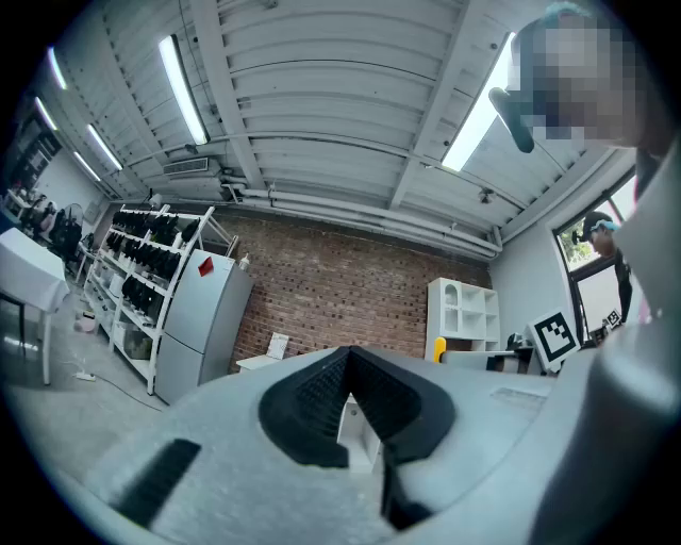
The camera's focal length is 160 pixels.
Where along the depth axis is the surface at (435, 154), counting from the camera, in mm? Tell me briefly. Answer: The depth of the surface at (435, 154) is 1396 millimetres.
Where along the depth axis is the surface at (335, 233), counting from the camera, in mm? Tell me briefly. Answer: The depth of the surface at (335, 233) is 2213 millimetres.
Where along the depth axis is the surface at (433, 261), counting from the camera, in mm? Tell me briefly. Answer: The depth of the surface at (433, 261) is 2182 millimetres.
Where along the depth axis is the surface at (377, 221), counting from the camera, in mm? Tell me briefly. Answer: The depth of the surface at (377, 221) is 2014 millimetres.
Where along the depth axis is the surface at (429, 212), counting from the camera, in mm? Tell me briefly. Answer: The depth of the surface at (429, 212) is 2153 millimetres.
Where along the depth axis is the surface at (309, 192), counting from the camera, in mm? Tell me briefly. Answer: The depth of the surface at (309, 192) is 2219 millimetres.
